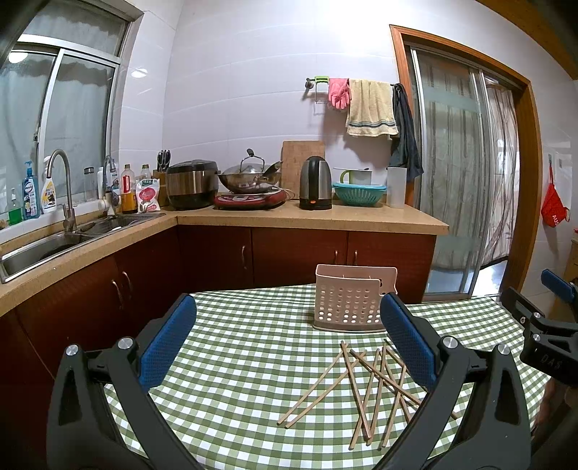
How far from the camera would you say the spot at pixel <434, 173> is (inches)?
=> 54.5 inches.
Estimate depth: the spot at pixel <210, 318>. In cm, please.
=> 52.3 centimeters.
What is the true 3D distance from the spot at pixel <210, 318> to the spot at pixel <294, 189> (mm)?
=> 930 millimeters.
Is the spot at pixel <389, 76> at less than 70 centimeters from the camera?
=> No.
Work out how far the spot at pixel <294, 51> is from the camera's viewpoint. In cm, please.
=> 110.4 centimeters.
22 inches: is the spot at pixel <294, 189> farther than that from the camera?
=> Yes.
